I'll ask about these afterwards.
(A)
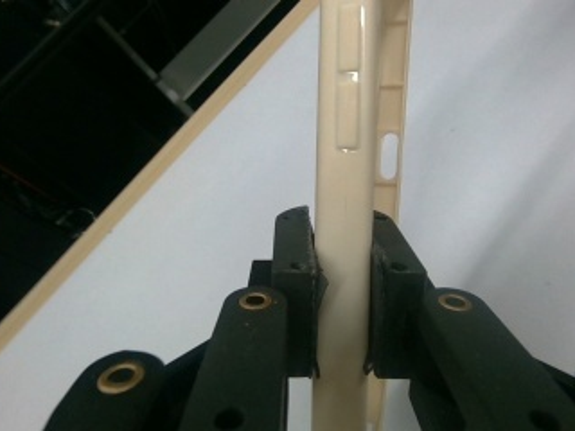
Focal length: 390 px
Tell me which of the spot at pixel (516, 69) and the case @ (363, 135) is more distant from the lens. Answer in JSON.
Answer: {"answer": "spot at pixel (516, 69)"}
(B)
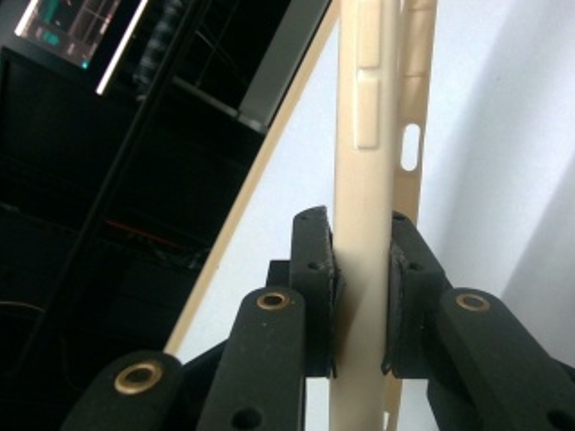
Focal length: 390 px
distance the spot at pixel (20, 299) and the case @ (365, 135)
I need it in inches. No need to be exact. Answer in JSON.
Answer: {"answer_in": 56}
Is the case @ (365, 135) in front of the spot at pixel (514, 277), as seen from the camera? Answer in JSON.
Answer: {"answer": true}
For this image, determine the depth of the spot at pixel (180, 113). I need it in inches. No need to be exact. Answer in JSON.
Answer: {"answer_in": 57}
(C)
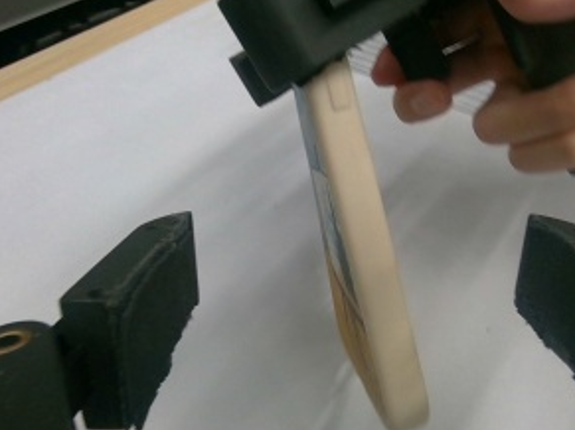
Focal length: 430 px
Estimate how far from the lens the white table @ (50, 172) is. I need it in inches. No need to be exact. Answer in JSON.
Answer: {"answer_in": 11}
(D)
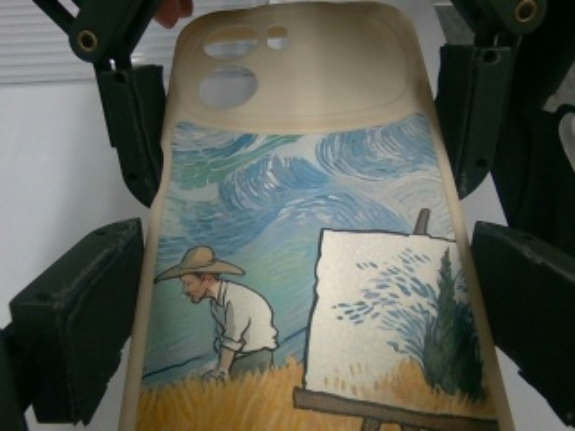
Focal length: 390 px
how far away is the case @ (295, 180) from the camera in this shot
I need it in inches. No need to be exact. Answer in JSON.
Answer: {"answer_in": 4}
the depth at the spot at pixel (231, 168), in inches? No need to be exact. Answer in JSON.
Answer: {"answer_in": 4}
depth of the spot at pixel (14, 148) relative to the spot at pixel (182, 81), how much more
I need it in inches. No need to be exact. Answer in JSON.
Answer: {"answer_in": 5}
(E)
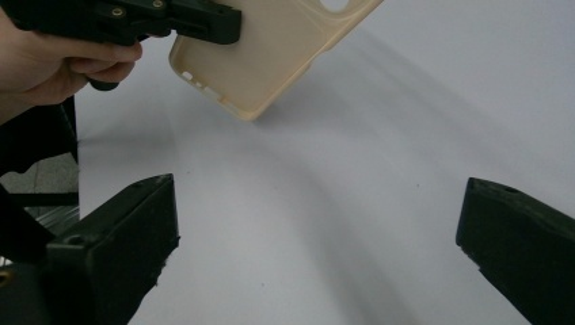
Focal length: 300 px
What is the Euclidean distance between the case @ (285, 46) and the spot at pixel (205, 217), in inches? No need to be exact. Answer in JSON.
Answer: {"answer_in": 6}
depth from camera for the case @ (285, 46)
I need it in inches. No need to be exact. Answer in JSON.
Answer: {"answer_in": 8}
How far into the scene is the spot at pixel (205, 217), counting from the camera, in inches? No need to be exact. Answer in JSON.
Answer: {"answer_in": 10}
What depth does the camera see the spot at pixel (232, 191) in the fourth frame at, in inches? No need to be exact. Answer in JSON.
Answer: {"answer_in": 4}
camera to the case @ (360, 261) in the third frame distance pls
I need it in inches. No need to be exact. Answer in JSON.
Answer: {"answer_in": 4}
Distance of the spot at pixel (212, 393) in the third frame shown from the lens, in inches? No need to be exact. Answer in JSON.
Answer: {"answer_in": 7}
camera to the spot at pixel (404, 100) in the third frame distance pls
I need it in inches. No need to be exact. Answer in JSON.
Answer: {"answer_in": 7}
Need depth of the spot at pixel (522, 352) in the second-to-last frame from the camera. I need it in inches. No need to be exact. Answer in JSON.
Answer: {"answer_in": 3}
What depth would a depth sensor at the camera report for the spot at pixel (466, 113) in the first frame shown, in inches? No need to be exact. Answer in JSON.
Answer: {"answer_in": 9}
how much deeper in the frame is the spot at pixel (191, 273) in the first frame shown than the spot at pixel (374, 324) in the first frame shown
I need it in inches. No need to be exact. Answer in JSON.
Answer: {"answer_in": 8}
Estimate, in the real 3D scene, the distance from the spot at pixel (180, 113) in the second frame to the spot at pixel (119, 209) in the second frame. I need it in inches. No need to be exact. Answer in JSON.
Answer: {"answer_in": 16}
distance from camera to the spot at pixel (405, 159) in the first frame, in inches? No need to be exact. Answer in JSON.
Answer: {"answer_in": 9}
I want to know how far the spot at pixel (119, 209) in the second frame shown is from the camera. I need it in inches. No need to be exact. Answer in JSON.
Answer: {"answer_in": 57}
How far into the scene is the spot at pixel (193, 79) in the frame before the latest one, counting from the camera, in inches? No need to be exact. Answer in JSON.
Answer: {"answer_in": 4}
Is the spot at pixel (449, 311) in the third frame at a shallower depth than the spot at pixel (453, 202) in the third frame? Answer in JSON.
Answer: {"answer": true}
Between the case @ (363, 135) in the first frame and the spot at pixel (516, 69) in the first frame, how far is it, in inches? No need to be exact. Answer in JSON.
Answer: {"answer_in": 8}
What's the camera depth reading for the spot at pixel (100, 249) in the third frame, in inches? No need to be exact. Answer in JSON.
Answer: {"answer_in": 9}
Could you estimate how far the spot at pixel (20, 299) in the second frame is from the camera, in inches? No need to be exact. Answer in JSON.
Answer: {"answer_in": 48}
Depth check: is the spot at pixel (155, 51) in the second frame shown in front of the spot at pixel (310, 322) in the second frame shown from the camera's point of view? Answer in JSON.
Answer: {"answer": false}
